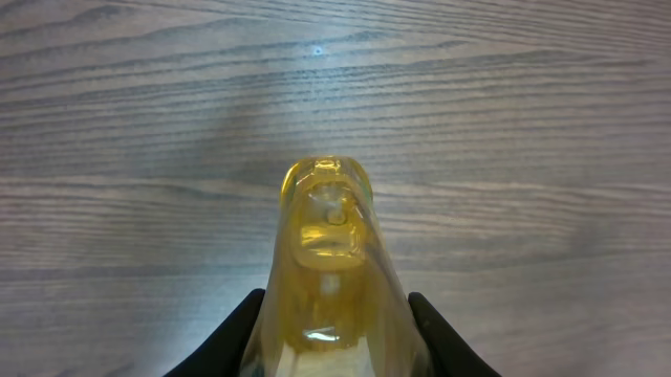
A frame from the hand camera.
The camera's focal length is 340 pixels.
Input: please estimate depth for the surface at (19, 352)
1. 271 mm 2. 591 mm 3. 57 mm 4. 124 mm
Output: 1.
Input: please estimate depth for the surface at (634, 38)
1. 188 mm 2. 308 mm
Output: 2.
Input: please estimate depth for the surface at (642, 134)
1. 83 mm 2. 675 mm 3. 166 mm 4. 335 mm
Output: 4.
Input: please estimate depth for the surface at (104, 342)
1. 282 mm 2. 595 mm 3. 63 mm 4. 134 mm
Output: 1.
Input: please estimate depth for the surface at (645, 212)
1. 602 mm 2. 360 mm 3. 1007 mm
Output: 2.
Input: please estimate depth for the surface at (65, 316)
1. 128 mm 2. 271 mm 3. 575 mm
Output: 2.
